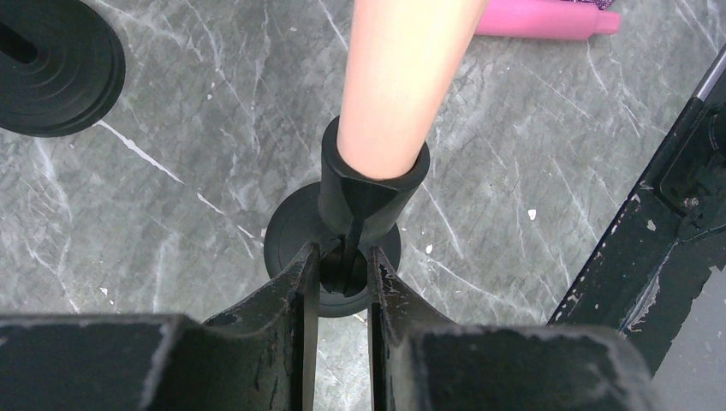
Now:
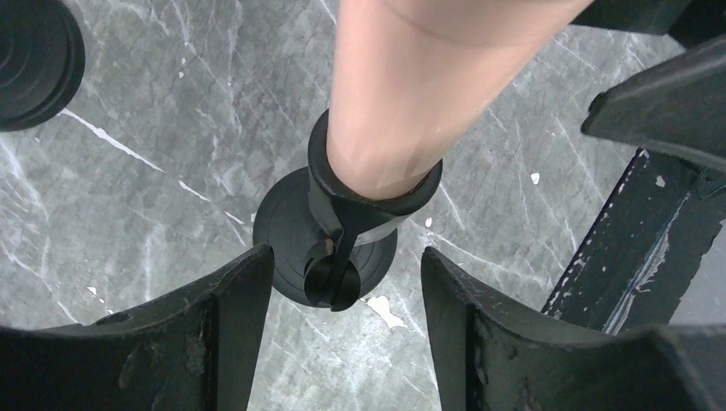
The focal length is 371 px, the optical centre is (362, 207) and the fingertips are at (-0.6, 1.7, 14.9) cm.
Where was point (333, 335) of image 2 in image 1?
[330, 352]
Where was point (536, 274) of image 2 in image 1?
[530, 306]
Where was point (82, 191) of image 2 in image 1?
[106, 196]
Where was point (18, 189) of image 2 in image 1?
[48, 190]
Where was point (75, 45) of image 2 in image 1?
[118, 65]
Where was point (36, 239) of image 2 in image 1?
[58, 238]
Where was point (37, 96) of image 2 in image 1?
[78, 107]
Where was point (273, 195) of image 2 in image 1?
[283, 209]
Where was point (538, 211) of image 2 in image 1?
[533, 245]
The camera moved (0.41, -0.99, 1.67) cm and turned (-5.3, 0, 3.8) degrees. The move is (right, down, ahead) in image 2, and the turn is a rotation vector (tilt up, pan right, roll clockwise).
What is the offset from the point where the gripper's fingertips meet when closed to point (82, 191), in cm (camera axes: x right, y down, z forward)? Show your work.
Same point in image 1: (106, 196)
Lens distortion: small
With the camera's turn undone = (106, 196) rotated by (5.3, 0, -3.8) degrees = (103, 179)
Parallax in x = 103 - 82 = 21 px
Pixels from centre = 103 - 362 = -259 px
Depth = (focal length * move right - pixels from centre * move ahead) / parallax = (371 * 0.41 - (-259) * 1.67) / 21 = (152.11 - (-432.53)) / 21 = 584.64 / 21 = 27.8 cm
Right of the camera ~ -21.2 cm
Down from the camera ~ -1.3 cm
Offset = (right, down, depth) - fingertips = (-21.2, -1.3, 27.8) - (-0.6, 1.7, 14.9) = (-20.6, -3.0, 12.9) cm
Between the fingers? no
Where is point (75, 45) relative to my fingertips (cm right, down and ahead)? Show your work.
Same point in image 1: (118, 65)
Lens distortion: small
With the camera's turn undone = (118, 65) rotated by (5.3, 0, -3.8) degrees = (98, 42)
Parallax in x = 98 - 75 = 23 px
Pixels from centre = 98 - 362 = -264 px
Depth = (focal length * move right - pixels from centre * move ahead) / parallax = (371 * 0.41 - (-264) * 1.67) / 23 = (152.11 - (-440.88)) / 23 = 592.99 / 23 = 25.8 cm
Right of the camera ~ -20.2 cm
Down from the camera ~ -11.4 cm
Offset = (right, down, depth) - fingertips = (-20.2, -11.4, 25.8) - (-0.6, 1.7, 14.9) = (-19.6, -13.1, 10.9) cm
Between the fingers? no
